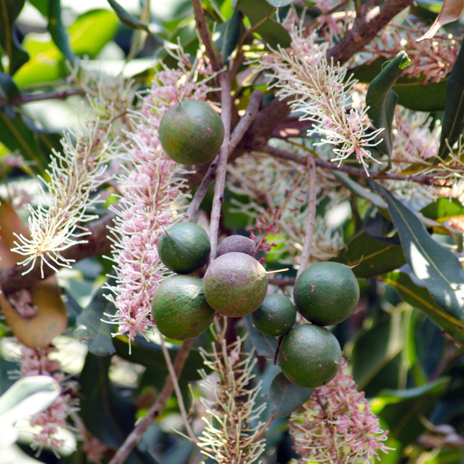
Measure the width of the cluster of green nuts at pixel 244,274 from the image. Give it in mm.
Roughly 91 mm
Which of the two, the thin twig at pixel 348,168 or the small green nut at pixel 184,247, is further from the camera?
The thin twig
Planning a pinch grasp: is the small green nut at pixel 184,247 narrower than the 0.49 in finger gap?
Nope
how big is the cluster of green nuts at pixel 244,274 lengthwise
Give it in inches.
Roughly 5.8 in
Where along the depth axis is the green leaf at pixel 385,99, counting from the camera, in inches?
Roughly 16.1 in
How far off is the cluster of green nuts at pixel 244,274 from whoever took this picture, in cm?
Roughly 34.7 cm
